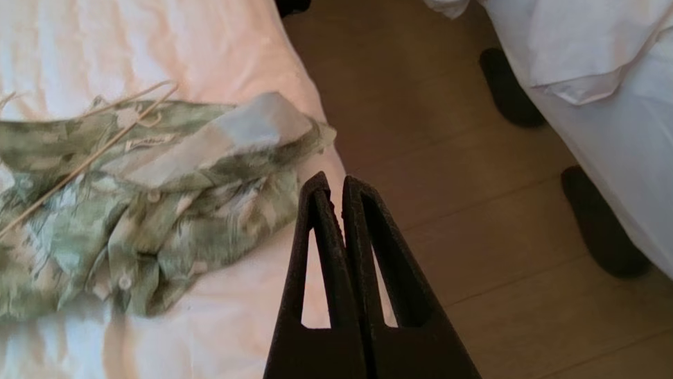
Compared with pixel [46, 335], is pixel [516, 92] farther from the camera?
yes
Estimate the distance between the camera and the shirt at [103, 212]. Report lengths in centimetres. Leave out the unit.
41.6
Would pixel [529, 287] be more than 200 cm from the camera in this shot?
no
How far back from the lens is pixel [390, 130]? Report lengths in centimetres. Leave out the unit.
127.0
